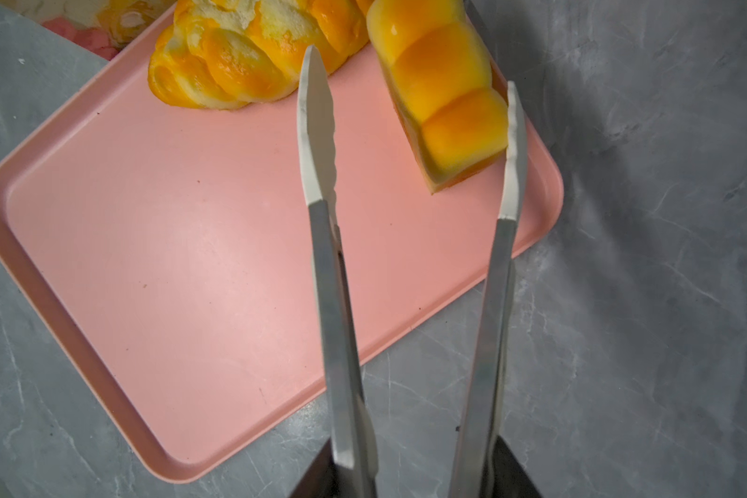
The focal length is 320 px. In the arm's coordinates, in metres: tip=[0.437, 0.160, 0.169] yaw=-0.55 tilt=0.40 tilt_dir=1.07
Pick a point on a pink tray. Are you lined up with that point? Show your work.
Pink tray: pixel (144, 226)
Where the gripper would land: (412, 331)
Offset right in the picture ~ -0.209 m
Offset up in the picture ~ 0.073 m
Picture right, in the arm's axes = (cos(yaw), sin(yaw)) = (cos(-0.55), sin(-0.55)) = (0.853, -0.523)
Picture up, in the arm's axes = (-sin(yaw), cos(yaw)) = (0.523, 0.853)
Move = offset right * picture right + offset up * picture up = -0.209 * (0.853, -0.523) + 0.073 * (0.523, 0.853) = (-0.140, 0.172) m
Goal = tip + move = (0.437, 0.160) + (-0.140, 0.172) = (0.297, 0.332) m
Distance to move = sqrt((-0.140)**2 + 0.172**2) = 0.222 m
Lined up (within 0.02 m)? 0.222 >= 0.02, so no
